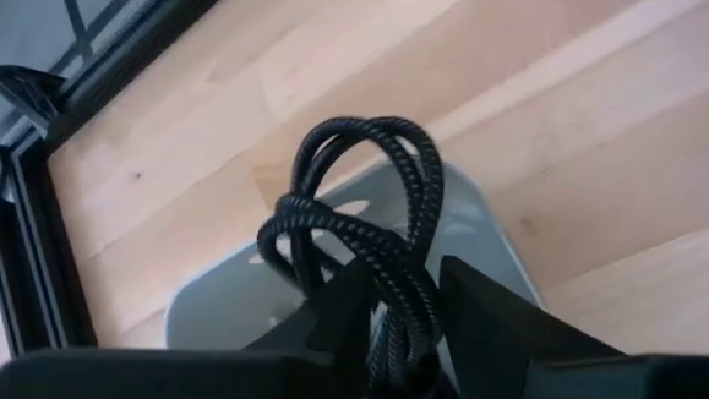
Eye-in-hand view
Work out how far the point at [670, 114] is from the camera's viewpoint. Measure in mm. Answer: 155 millimeters.
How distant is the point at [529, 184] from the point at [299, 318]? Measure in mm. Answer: 143 millimeters.
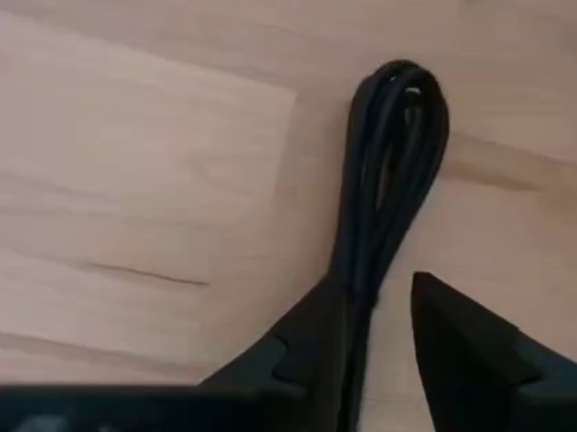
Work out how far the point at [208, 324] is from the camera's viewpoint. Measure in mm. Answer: 147 millimeters.
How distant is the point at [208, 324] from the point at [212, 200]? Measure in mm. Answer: 40 millimeters.
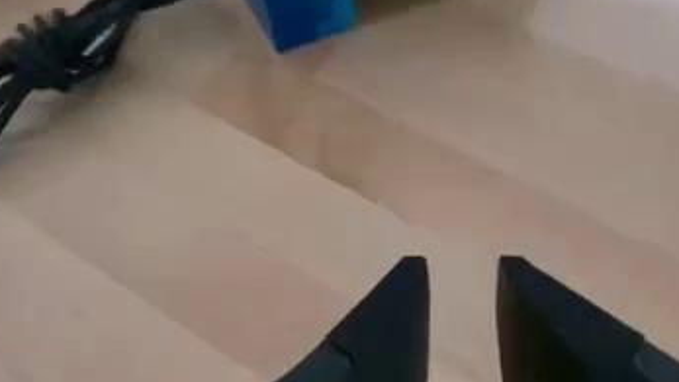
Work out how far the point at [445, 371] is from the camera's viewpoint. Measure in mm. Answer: 258 millimeters.
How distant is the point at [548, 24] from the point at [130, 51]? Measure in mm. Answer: 240 millimeters.
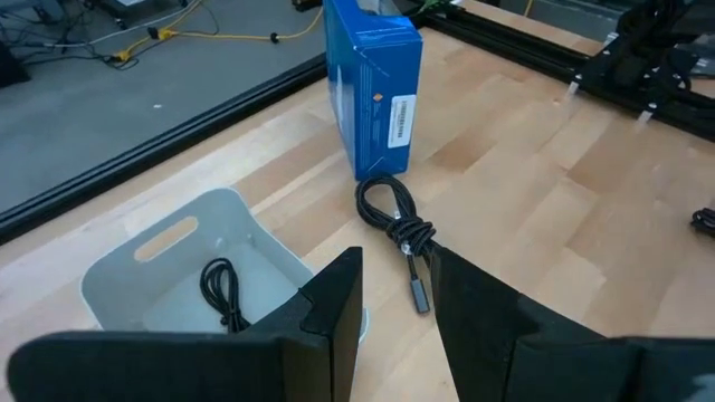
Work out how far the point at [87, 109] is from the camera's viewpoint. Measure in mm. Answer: 1919 millimeters.
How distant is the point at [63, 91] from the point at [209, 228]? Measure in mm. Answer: 2366 millimeters.
